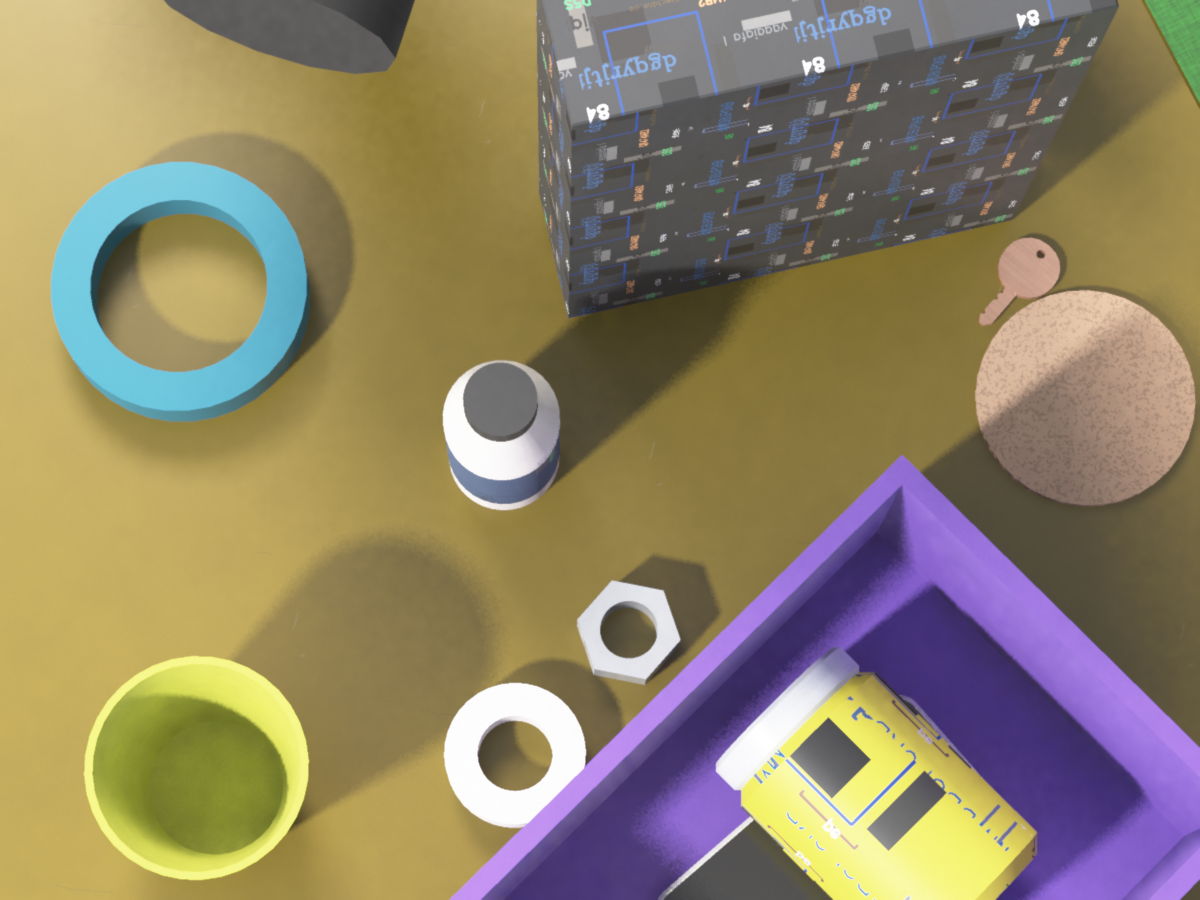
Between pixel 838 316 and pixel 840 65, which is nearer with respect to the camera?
pixel 840 65

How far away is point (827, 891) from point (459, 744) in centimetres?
16.7

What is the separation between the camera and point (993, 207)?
1.556m

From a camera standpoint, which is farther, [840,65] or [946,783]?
[946,783]

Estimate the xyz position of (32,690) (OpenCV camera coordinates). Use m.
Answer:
(-0.242, 0.103, 1.546)

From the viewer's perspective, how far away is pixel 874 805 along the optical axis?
4.790 feet

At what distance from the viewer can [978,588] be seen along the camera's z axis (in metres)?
1.483

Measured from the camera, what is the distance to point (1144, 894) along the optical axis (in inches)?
57.27

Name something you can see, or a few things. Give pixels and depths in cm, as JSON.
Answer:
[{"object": "box", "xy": [788, 130], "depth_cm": 135.2}, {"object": "coaster", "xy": [1085, 398], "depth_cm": 157.2}]

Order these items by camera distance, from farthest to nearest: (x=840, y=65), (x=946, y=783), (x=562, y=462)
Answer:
(x=562, y=462), (x=946, y=783), (x=840, y=65)

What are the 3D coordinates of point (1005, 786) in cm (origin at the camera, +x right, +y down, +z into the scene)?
(17.2, 14.3, 154.1)

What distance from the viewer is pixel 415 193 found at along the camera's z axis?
158.9 centimetres

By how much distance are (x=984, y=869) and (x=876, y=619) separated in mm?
141

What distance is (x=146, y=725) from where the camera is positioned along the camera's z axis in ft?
4.931

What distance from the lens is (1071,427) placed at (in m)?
1.569

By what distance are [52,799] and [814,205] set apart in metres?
0.409

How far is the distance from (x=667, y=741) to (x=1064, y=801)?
171 millimetres

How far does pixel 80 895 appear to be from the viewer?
1.530 meters
